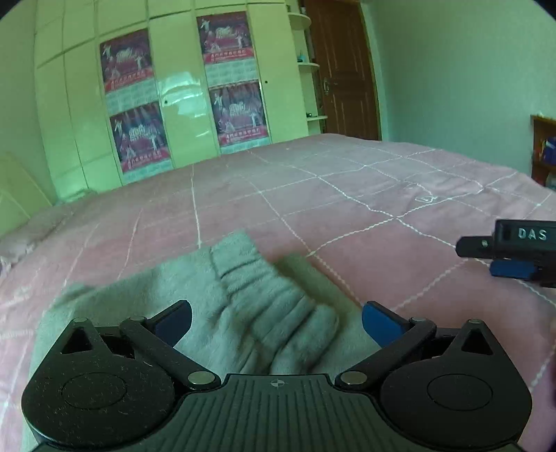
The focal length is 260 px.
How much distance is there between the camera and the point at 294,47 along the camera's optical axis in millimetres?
1631

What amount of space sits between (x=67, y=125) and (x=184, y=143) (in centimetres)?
94.2

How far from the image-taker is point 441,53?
1534 millimetres

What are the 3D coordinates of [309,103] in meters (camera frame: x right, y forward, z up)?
(0.300, 2.247, 1.322)

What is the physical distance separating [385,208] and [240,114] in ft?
5.40

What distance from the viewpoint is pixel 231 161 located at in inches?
41.85

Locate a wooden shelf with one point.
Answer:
(544,153)

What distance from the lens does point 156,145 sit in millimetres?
1611

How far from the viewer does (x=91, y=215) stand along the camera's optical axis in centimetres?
75.5

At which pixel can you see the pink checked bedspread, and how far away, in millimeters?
(313, 195), 530 millimeters

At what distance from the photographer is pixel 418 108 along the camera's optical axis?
2110mm

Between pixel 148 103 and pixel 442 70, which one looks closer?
pixel 148 103

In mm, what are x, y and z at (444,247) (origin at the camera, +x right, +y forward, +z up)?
(210, 281, -7)

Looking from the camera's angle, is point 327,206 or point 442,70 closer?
point 327,206

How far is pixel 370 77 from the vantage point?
2.36m

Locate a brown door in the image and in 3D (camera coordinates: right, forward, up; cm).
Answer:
(344,70), at (68.9, 221.8, 177.5)

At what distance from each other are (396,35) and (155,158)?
103.58 inches

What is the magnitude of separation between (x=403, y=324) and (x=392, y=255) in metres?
0.22

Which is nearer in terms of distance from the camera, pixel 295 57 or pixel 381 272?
pixel 381 272

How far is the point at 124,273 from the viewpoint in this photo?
38.2 cm
